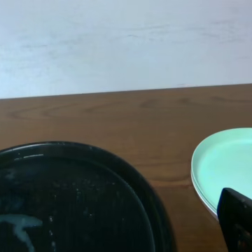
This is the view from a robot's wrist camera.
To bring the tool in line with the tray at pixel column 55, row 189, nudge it left.
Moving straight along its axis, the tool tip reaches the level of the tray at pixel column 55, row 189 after 18 cm.
